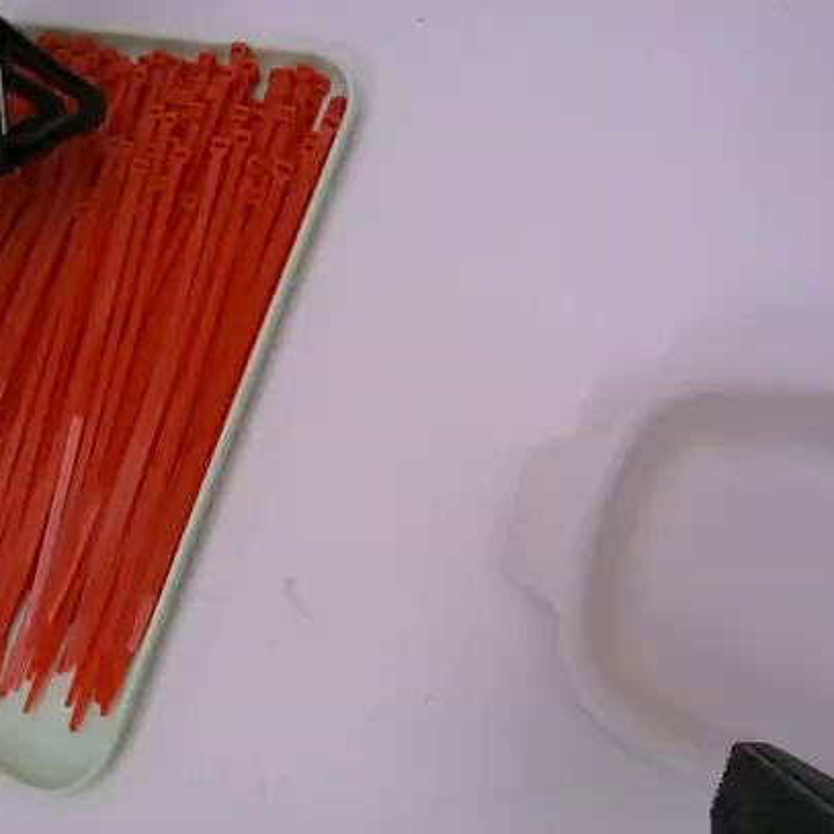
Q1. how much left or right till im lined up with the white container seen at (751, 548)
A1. Looks like 15.8 cm to the right.

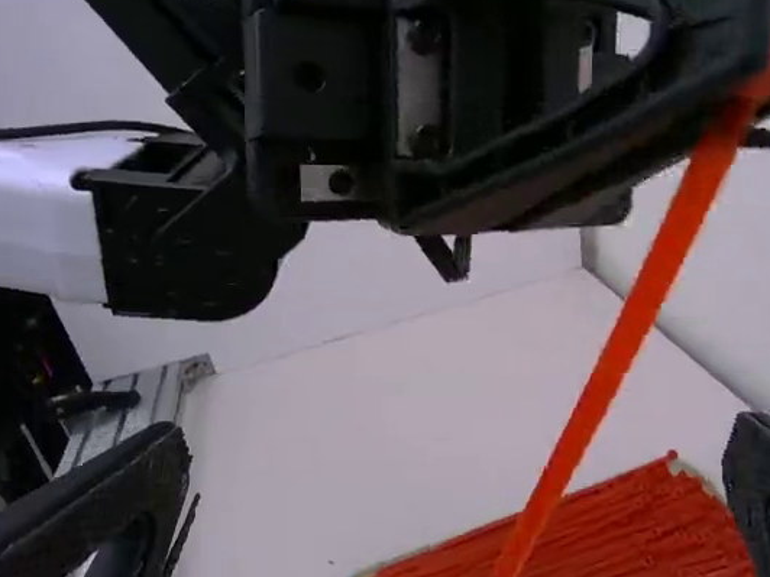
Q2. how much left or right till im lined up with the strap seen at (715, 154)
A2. Looks like 3.6 cm to the right.

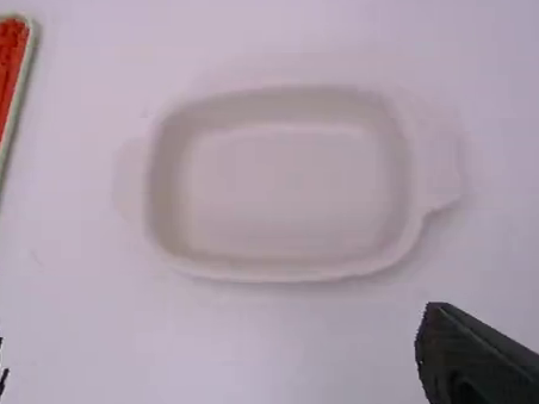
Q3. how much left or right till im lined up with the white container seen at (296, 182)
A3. Looks like 6.6 cm to the right.

